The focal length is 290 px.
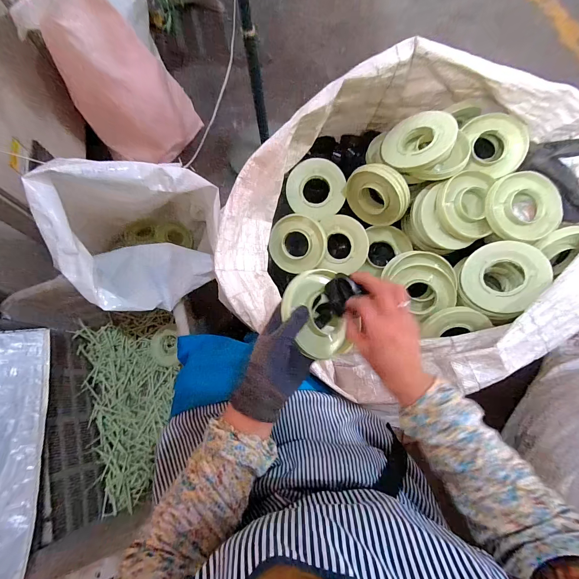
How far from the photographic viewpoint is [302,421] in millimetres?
448

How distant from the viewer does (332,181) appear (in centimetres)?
63.4

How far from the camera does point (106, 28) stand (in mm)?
751

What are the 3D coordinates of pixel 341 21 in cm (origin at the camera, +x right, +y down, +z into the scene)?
(27.2, -140.6, 151.5)

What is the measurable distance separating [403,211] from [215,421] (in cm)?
49.5

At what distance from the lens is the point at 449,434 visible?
317mm

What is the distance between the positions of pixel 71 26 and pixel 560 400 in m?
1.453

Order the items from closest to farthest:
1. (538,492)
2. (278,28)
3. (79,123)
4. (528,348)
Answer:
(538,492) < (528,348) < (79,123) < (278,28)

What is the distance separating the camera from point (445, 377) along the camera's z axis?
46.0cm

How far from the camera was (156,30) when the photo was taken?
4.109 ft

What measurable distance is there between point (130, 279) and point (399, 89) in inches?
28.28

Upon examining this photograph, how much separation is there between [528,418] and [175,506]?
73.7cm

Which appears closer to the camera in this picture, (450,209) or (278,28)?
(450,209)

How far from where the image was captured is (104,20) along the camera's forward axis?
73.5cm

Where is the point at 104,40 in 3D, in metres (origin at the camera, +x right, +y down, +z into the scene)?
(-0.490, -0.659, 0.766)

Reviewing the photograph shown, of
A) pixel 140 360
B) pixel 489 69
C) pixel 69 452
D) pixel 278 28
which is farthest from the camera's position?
pixel 278 28

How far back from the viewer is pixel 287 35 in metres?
1.500

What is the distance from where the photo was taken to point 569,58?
159.2 centimetres

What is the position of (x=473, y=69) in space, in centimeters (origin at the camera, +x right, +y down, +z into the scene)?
(32.4, -38.6, 50.8)

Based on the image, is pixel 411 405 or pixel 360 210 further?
pixel 360 210

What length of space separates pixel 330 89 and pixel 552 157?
16.33 inches

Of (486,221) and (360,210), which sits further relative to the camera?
(360,210)

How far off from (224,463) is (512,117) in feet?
2.480
